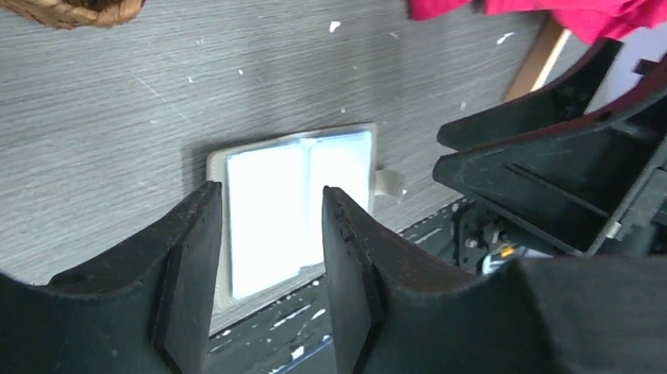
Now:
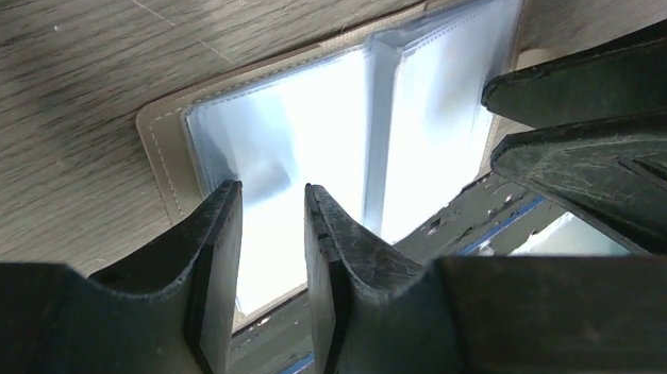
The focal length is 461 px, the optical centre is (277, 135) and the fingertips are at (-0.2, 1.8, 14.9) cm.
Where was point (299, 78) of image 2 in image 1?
[268, 152]
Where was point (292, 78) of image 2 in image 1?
[265, 152]
